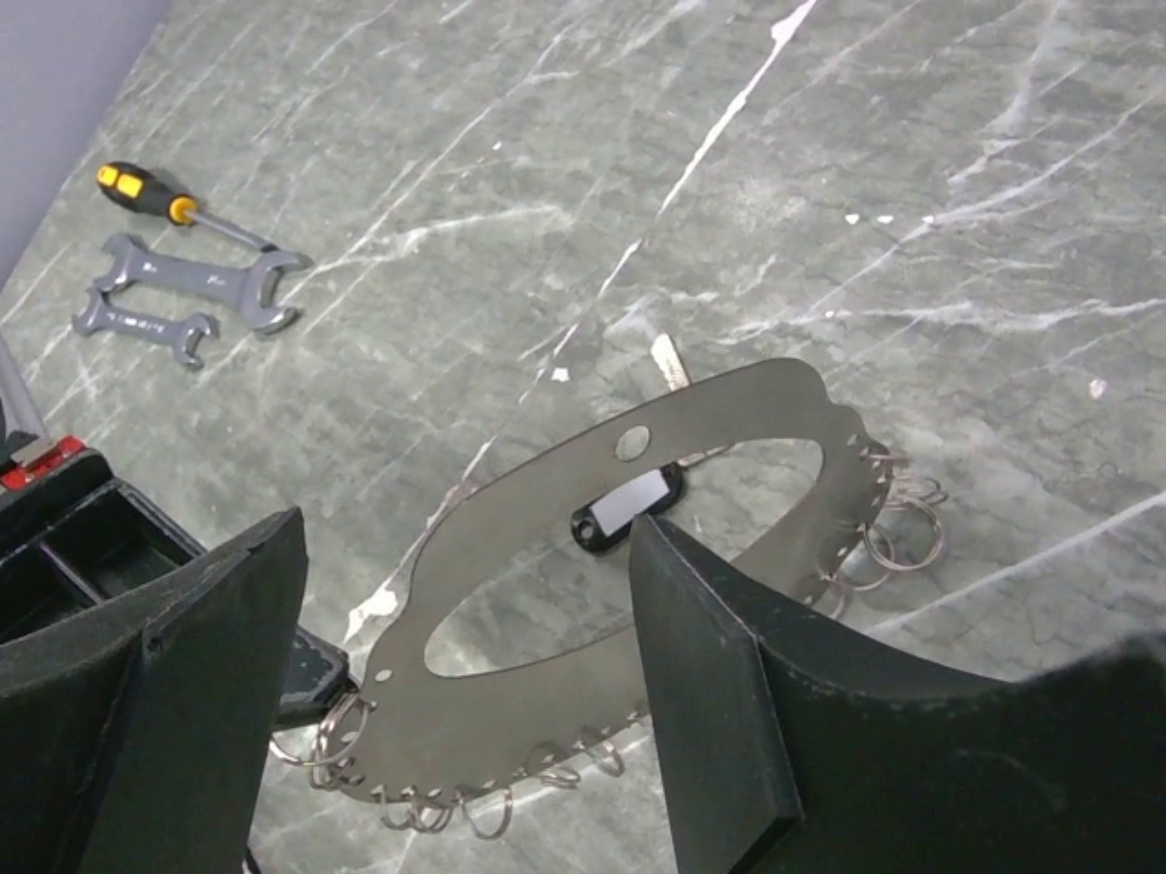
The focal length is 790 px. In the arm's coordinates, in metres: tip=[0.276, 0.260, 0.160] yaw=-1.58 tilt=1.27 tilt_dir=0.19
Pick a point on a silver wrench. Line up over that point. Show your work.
Silver wrench: pixel (241, 286)
Where the gripper would land: (727, 611)
Gap right in the picture ≈ -0.256 m
Gap up in the picture ≈ 0.198 m
Picture right, in the arm's axes = (cos(yaw), sin(yaw)) = (cos(-1.58), sin(-1.58)) = (-0.009, -1.000)
Picture up, in the arm's axes = (-sin(yaw), cos(yaw)) = (1.000, -0.009)
Move = gap right × picture right + gap up × picture up = -0.256 × (-0.009, -1.000) + 0.198 × (1.000, -0.009) = (0.200, 0.254) m
Target = tip + move = (0.276, 0.260) + (0.200, 0.254) = (0.476, 0.514) m
Distance to move = √(0.200² + 0.254²) = 0.323 m
Lined up before moving (within 0.02 m)? 0.323 ≥ 0.02, so no
